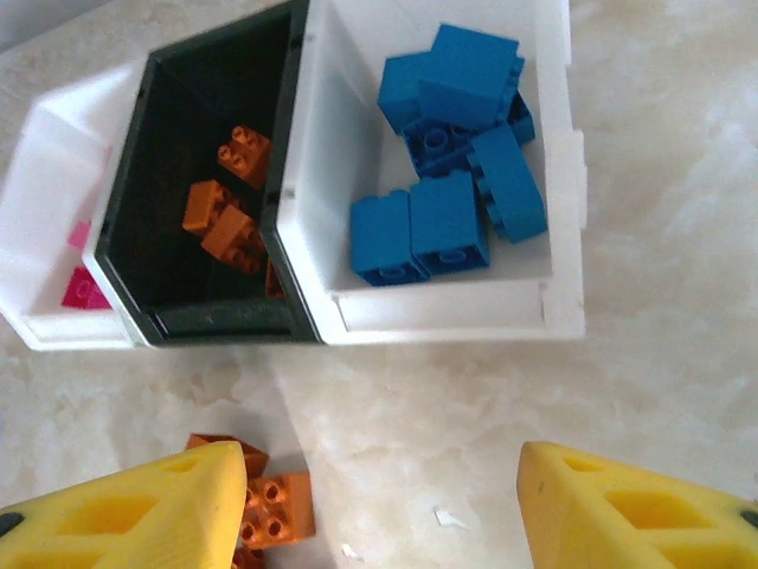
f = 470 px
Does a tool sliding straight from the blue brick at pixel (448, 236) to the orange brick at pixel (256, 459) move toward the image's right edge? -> no
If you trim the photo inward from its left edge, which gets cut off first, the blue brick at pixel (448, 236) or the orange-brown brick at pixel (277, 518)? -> the orange-brown brick
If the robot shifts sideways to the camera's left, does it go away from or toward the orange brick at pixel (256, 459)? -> toward
